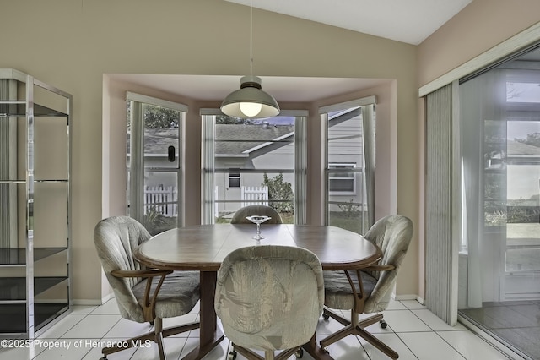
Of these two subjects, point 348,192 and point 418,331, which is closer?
point 418,331

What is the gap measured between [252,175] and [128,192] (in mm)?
1568

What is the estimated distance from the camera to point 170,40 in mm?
2838

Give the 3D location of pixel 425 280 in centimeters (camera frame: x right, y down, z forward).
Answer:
(161, 104, 282)

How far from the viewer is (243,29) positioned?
287 centimetres

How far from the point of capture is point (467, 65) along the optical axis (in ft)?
7.25

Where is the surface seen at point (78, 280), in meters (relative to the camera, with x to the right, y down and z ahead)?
(-1.97, 1.04, 2.81)

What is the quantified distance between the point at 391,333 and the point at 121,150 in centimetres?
324

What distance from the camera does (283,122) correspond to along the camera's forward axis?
384 cm

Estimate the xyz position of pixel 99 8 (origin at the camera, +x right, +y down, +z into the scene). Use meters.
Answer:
(-1.77, -1.77, 2.81)

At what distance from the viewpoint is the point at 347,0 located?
245 cm

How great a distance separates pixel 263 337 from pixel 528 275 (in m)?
2.04

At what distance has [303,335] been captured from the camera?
140 centimetres

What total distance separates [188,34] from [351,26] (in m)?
1.71

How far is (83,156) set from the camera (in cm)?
281

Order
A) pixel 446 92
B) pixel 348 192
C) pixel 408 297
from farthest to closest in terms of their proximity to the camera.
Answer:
pixel 348 192 > pixel 408 297 > pixel 446 92

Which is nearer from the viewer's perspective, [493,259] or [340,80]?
[493,259]

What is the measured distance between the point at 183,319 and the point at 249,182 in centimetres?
189

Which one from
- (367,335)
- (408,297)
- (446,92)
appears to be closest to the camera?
(367,335)

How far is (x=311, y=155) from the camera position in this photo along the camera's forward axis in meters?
3.80

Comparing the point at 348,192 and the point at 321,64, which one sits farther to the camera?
the point at 348,192

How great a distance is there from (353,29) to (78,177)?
3268mm

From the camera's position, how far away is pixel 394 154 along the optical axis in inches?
117
